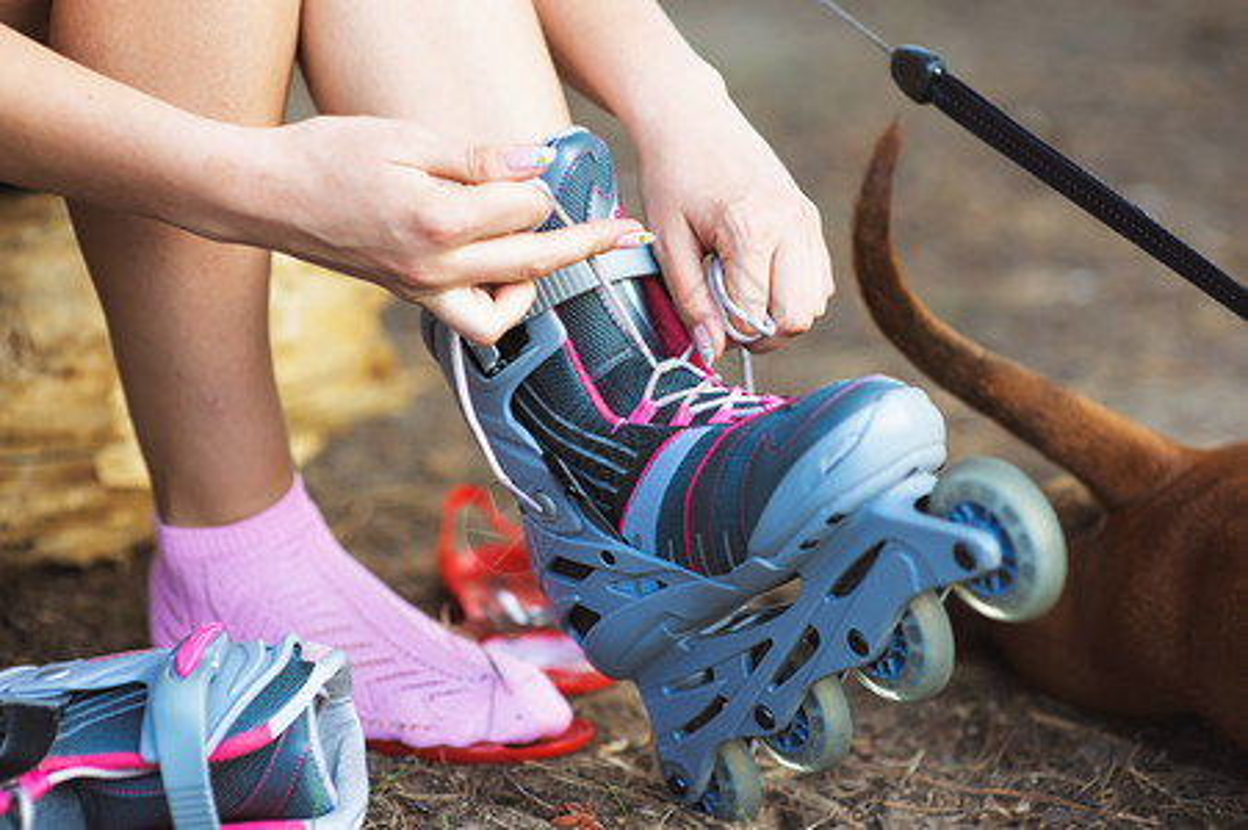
longest dimension the ribbed ankle sock @ (355, 621)
A) 365 mm
B) 226 mm
Answer: B) 226 mm
Tell me the width of the ribbed ankle sock @ (355, 621) in the real world.
A) 73 mm
B) 121 mm
Answer: A) 73 mm
For this image, determine the depth of the inline skate @ (734, 515).
A) 494 mm
B) 903 mm
Answer: B) 903 mm
how long the inline skate @ (734, 515) is?
A) 536 mm
B) 146 mm
C) 279 mm
D) 1028 mm
Answer: C) 279 mm
